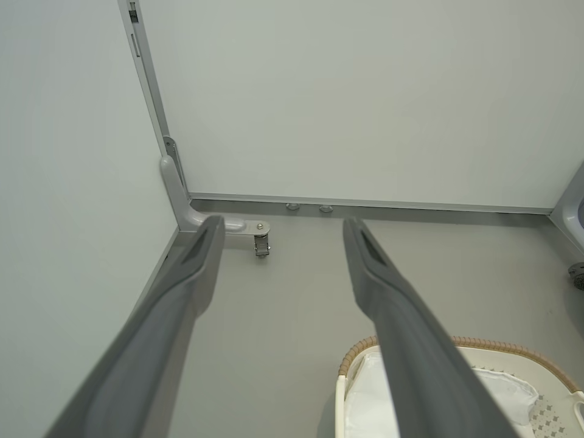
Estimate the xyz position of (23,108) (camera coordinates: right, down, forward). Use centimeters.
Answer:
(-26.6, -11.0, 26.8)

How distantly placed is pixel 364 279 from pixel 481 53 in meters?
0.65

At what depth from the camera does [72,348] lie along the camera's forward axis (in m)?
0.36

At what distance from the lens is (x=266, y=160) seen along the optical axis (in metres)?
0.70

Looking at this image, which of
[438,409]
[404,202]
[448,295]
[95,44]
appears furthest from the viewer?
[404,202]

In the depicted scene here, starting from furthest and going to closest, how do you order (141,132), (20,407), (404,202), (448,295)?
(404,202), (448,295), (141,132), (20,407)

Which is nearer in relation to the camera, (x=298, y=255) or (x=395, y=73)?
(x=395, y=73)

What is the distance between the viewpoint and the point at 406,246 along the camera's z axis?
75.3 cm

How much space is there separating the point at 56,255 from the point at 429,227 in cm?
79.8

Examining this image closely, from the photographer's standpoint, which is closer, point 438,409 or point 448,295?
point 438,409

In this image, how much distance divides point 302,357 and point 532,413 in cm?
33.6

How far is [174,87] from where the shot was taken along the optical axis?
23.46 inches

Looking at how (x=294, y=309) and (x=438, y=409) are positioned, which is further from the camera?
(x=294, y=309)

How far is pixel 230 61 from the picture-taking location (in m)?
0.56

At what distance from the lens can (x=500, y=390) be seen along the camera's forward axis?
0.43 meters

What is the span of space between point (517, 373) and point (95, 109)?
0.67 m

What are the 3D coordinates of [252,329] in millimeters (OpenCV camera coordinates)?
(-75, 213, 577)

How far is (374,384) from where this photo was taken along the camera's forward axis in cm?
41.7

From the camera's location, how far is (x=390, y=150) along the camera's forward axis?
673 mm

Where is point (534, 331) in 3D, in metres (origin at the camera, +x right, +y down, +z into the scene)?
(0.468, 0.217, 0.585)

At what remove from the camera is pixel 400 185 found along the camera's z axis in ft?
2.40

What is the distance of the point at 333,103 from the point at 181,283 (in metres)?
0.60

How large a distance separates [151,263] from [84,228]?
0.21m
